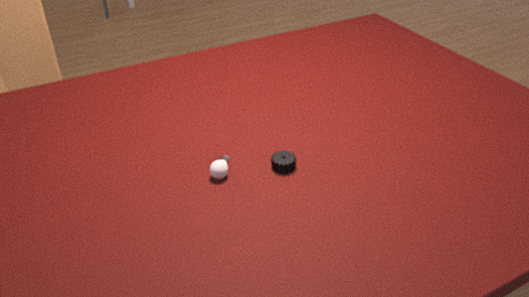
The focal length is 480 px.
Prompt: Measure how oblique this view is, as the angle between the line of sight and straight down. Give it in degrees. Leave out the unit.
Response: 54

